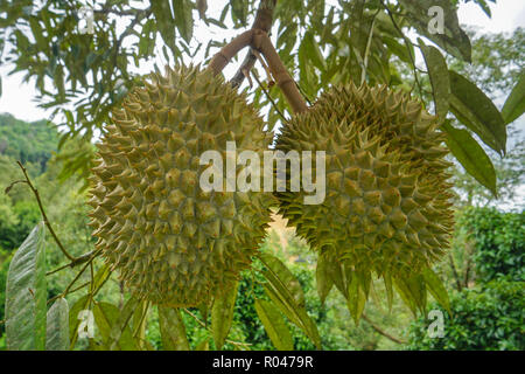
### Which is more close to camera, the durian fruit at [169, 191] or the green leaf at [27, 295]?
The green leaf.

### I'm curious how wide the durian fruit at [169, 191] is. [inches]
Roughly 7.6 inches.

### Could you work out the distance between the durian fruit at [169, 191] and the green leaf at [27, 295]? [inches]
Roughly 6.6 inches.

